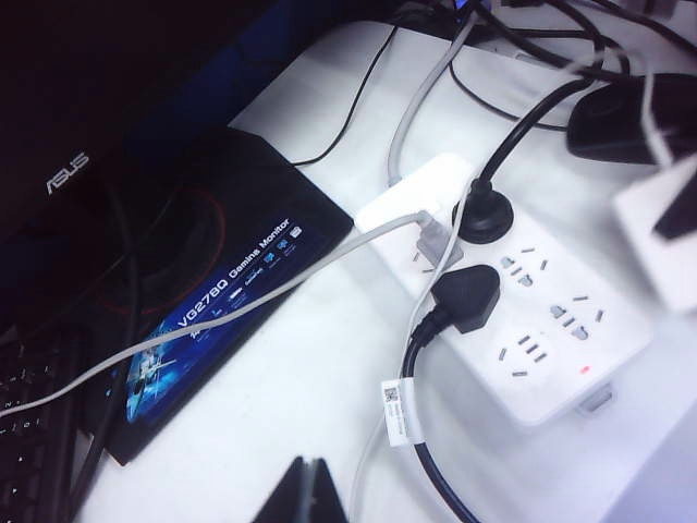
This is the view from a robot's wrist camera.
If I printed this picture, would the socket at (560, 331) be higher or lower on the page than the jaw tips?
higher
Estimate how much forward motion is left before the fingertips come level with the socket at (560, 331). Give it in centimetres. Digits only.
15.8
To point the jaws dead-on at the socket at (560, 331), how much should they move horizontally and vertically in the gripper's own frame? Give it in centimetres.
right by 12.0, down by 8.7
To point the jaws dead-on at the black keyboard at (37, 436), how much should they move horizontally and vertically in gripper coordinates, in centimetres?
left by 20.8, down by 18.4
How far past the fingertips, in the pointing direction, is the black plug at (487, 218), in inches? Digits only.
8.7
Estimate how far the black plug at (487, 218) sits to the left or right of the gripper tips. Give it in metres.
right by 0.089
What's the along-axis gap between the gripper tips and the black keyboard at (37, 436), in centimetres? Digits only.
16.8
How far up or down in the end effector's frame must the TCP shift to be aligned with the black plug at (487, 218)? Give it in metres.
down by 0.047
